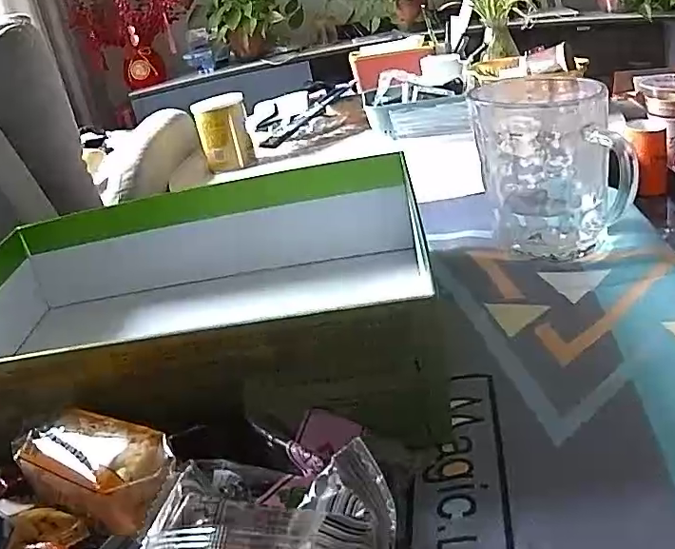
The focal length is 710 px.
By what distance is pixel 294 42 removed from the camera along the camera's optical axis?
2546 mm

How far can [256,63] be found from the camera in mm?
2471

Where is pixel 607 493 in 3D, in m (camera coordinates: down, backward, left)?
(0.078, -0.242, -0.102)

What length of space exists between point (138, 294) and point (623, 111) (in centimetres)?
97.7

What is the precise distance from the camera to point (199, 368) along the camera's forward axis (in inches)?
10.69

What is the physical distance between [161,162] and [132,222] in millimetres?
709

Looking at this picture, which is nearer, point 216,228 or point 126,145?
point 216,228

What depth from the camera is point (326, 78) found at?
250.5 cm

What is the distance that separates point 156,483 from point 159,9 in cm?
254.5

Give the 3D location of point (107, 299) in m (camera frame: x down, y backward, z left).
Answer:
(0.015, -0.486, 0.163)

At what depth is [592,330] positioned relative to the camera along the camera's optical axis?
34.4 centimetres

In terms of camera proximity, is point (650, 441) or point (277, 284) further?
point (277, 284)

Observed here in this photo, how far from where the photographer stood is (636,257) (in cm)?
40.2

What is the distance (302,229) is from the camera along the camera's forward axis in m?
0.463

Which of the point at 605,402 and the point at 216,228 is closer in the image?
the point at 605,402

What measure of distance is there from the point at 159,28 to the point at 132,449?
2.529 metres

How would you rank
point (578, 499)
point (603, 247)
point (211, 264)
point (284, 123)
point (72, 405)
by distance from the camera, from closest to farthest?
point (578, 499), point (72, 405), point (603, 247), point (211, 264), point (284, 123)

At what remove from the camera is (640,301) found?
361 mm

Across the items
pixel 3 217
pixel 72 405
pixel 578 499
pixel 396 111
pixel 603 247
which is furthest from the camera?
pixel 396 111

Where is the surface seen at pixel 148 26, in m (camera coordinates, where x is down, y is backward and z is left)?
(-0.949, -2.479, 0.676)

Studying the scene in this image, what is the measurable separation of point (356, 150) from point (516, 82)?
65.0 centimetres

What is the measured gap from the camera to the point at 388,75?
1.102 meters

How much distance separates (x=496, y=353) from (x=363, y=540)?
228 millimetres
